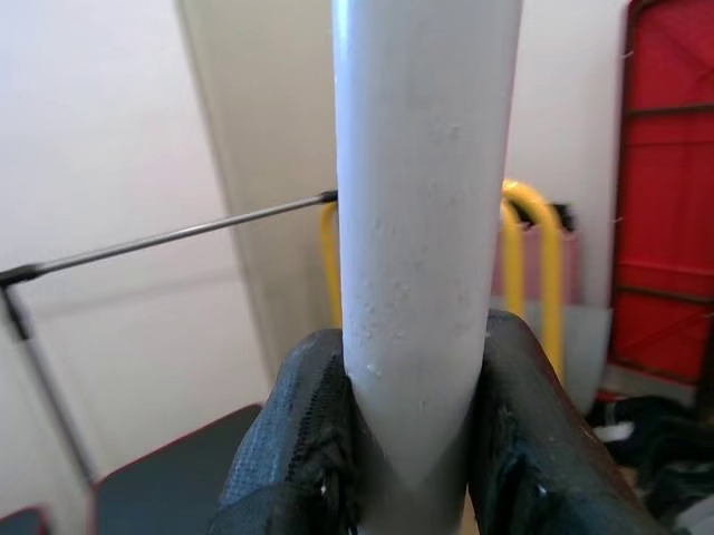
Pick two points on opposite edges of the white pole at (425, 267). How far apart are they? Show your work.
True size: about 2.2 cm
Opposite edges: (341, 267), (491, 267)
Size in pixels = 491 - 341 = 150 px
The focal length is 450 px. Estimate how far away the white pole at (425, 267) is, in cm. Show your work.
Distance from the camera = focal length * true size / size in pixels = 450 * 2.2 / 150 = 6.6 cm
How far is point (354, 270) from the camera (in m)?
0.07
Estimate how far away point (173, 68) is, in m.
0.94
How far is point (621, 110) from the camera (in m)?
0.93
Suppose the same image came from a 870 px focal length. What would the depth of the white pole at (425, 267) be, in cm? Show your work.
Distance from the camera = focal length * true size / size in pixels = 870 * 2.2 / 150 = 12.8 cm
